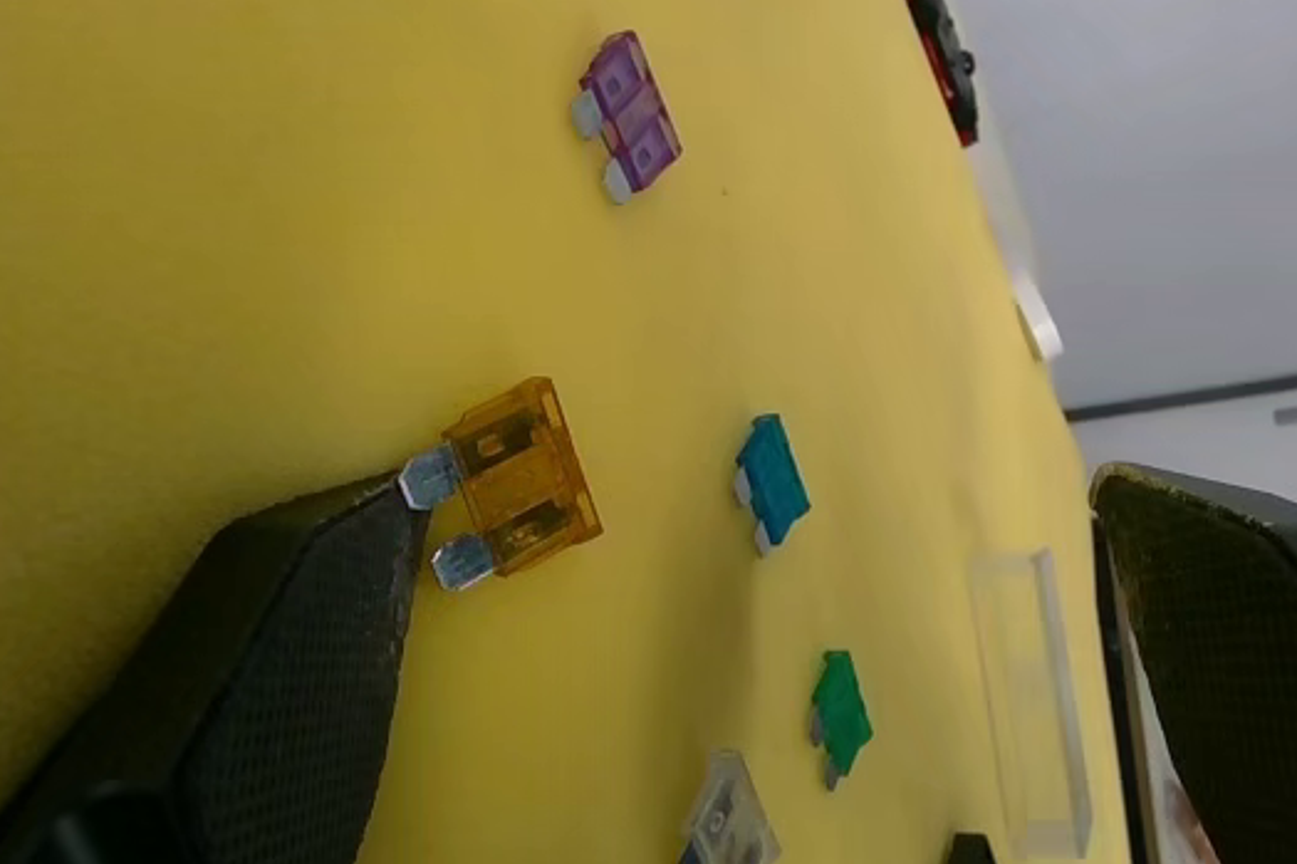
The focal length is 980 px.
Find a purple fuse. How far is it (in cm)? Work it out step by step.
Pixel: (629, 115)
Edges: (597, 52), (650, 186)
Size in pixels = √((650 - 597)² + (186 - 52)²) = 144 px
True size ≈ 1.9 cm
Depth = focal length × true size / size in pixels = 980 × 1.9 / 144 = 12.9 cm
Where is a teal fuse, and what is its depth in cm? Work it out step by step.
Pixel: (775, 483)
Edges: (749, 429), (786, 536)
Size in pixels = √((786 - 749)² + (536 - 429)²) = 113 px
True size ≈ 2.0 cm
Depth = focal length × true size / size in pixels = 980 × 2.0 / 113 = 17.3 cm
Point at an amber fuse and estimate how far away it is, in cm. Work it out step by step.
Pixel: (516, 488)
Edges: (467, 413), (531, 566)
Size in pixels = √((531 - 467)² + (566 - 413)²) = 166 px
True size ≈ 1.6 cm
Depth = focal length × true size / size in pixels = 980 × 1.6 / 166 = 9.4 cm
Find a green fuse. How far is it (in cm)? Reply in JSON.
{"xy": [840, 716], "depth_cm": 17.2}
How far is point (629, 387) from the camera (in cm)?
13.1
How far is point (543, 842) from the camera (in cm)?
9.7
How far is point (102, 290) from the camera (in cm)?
6.7
